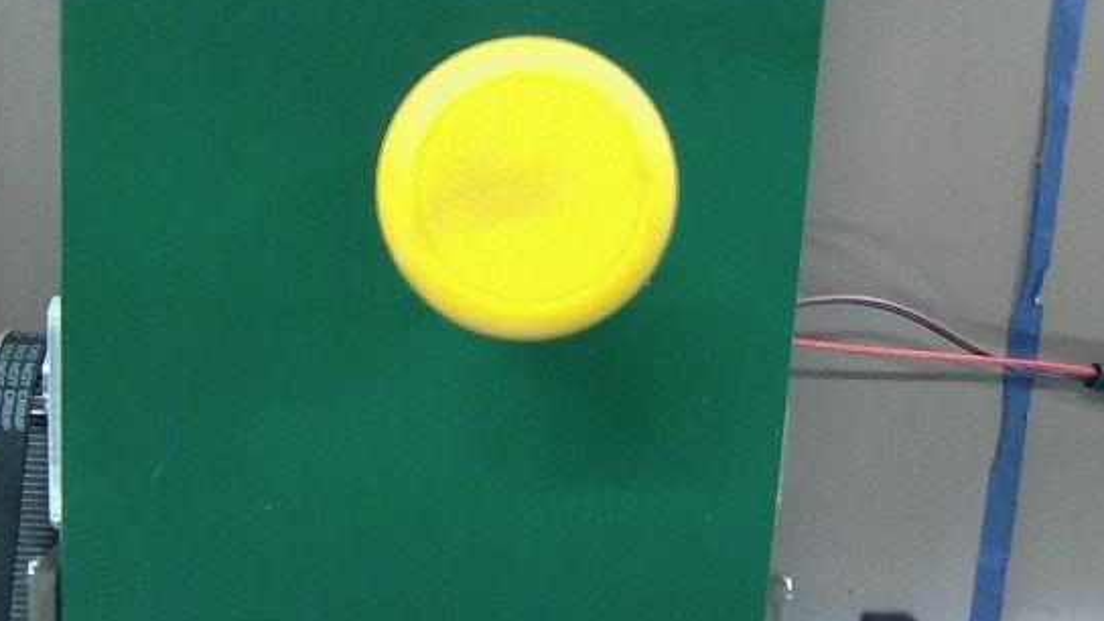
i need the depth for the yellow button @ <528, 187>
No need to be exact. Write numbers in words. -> fifteen centimetres
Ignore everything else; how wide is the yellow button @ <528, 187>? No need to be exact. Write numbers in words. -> five centimetres
